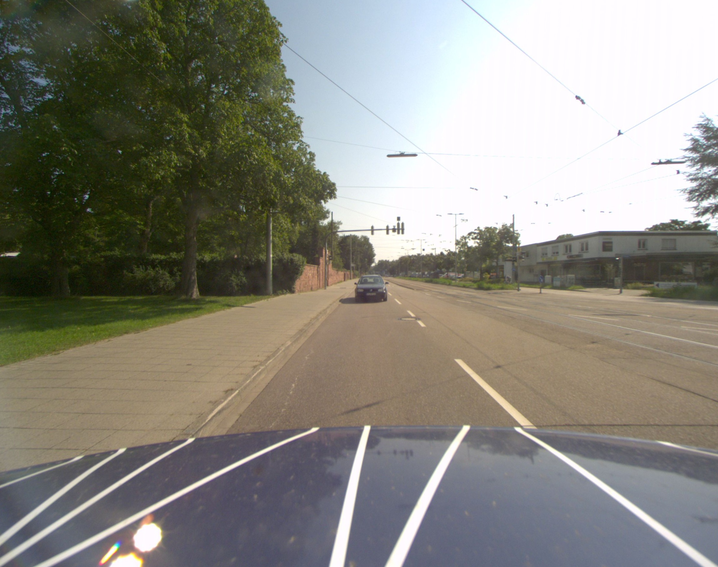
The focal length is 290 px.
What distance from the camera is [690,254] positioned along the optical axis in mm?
30683

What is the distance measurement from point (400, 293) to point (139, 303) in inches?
610

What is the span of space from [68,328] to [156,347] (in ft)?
11.8

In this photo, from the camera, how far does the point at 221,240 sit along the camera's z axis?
2527 centimetres

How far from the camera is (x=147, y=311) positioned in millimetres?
10752

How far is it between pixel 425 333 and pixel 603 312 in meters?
9.44

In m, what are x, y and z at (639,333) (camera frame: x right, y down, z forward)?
(7.52, 1.33, 7.61)

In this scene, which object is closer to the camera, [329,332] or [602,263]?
[329,332]

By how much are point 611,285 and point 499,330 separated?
32.0 meters

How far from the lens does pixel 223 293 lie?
16.9m

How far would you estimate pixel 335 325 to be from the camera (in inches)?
369

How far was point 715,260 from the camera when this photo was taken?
31.1 m

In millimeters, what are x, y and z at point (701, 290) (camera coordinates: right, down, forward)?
(24753, 468, 20366)

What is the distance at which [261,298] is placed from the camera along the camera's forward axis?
1564cm

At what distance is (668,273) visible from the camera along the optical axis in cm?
3226

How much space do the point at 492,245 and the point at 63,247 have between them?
5309cm

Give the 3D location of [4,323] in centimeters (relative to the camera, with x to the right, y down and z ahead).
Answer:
(-1000, 111, 861)

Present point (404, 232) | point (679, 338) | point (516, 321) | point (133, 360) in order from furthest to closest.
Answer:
point (404, 232) → point (516, 321) → point (679, 338) → point (133, 360)

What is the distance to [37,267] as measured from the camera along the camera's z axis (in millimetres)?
17996

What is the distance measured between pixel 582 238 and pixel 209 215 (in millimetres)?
44883

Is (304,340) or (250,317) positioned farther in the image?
(250,317)

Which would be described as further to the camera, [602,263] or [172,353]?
[602,263]

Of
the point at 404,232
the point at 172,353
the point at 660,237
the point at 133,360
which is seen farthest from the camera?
the point at 660,237
